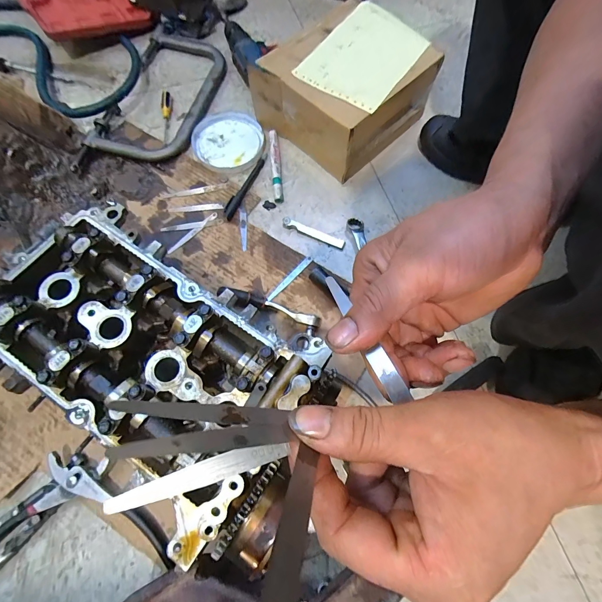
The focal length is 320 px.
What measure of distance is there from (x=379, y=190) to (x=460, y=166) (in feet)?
0.428

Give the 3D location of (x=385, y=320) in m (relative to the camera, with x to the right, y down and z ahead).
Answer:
(0.042, 0.010, 0.155)

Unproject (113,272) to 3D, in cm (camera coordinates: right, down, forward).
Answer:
(-20.1, -3.1, 35.6)

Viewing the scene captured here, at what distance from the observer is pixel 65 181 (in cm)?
55.6

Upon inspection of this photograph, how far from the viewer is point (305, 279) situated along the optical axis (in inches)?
19.23

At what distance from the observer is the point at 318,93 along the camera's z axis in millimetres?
474

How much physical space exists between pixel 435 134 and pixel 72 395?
620 millimetres

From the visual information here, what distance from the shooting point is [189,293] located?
0.355m

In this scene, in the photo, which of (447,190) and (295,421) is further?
(447,190)

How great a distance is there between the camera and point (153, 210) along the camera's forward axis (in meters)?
0.537

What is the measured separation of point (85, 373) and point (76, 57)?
0.674m

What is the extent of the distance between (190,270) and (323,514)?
0.434 meters

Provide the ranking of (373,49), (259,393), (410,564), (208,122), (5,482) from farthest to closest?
(208,122), (373,49), (5,482), (259,393), (410,564)

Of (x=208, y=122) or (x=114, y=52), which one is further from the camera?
(x=114, y=52)

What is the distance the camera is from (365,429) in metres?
0.128

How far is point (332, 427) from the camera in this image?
0.442 feet

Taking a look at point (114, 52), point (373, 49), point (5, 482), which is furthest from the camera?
point (114, 52)

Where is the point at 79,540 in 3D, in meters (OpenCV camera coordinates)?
(-0.265, 0.289, 0.392)

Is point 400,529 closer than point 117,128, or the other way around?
point 400,529

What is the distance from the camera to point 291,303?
474 millimetres

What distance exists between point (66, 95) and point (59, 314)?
0.531 m

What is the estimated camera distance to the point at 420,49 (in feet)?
1.609

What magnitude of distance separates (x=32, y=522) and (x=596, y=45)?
0.676 m
